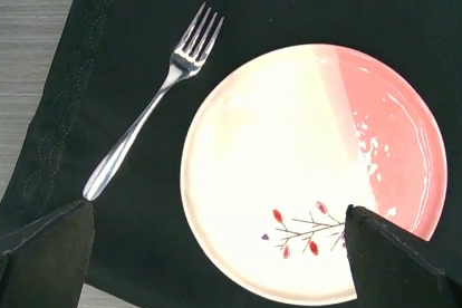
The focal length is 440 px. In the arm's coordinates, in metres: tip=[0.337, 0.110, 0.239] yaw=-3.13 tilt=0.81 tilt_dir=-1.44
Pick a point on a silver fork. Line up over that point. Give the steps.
Silver fork: at (192, 51)
Going straight down, the gripper lands at: (254, 163)
Offset right in the picture ≈ -0.051 m
Offset up in the picture ≈ 0.091 m
Picture right, in the arm's axes = (cos(yaw), sin(yaw)) = (cos(-3.13), sin(-3.13)) = (-1.000, -0.012)
Picture up, in the arm's axes = (-sin(yaw), cos(yaw)) = (0.012, -1.000)
Move = offset right · picture right + offset up · picture up = -0.051 · (-1.000, -0.012) + 0.091 · (0.012, -1.000) = (0.052, -0.090) m
New position = tip + move = (0.337, 0.110) + (0.052, -0.090) = (0.389, 0.020) m
Length of the move = √(0.052² + (-0.090)²) = 0.104 m
Lined up to begin with (within 0.02 m)? 0.104 ≥ 0.02, so no
